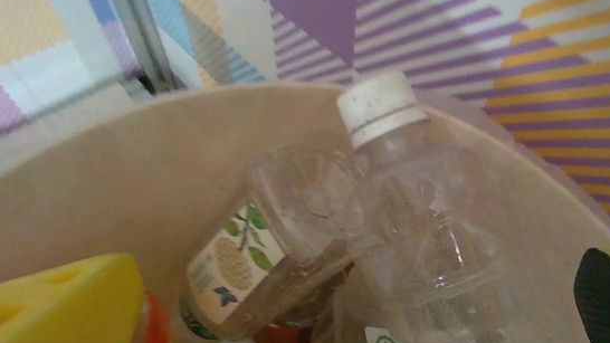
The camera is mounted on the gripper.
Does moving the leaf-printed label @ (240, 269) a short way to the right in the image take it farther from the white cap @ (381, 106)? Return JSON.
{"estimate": "no"}
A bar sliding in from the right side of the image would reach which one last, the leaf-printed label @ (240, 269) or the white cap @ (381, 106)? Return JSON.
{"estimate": "the leaf-printed label"}
